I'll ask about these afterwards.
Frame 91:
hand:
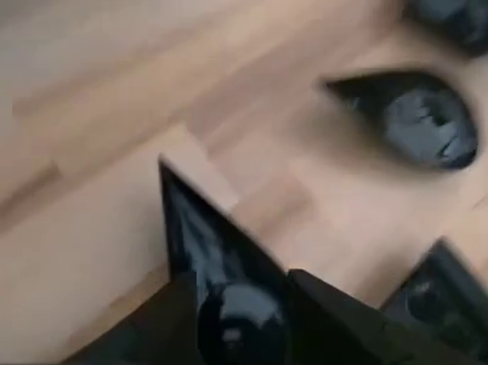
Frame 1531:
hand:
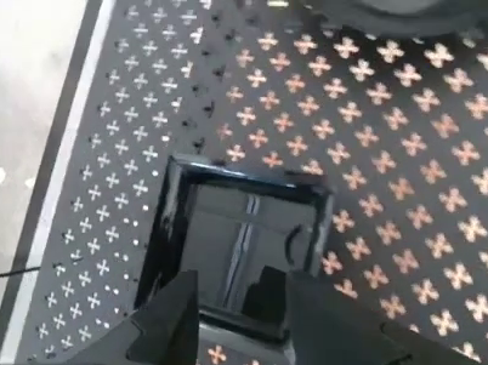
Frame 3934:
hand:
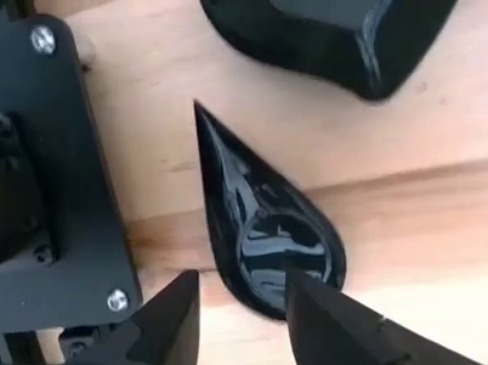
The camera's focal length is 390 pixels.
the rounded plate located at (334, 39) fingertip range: 8.4 cm
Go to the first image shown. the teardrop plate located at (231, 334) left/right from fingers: 0.4 cm left
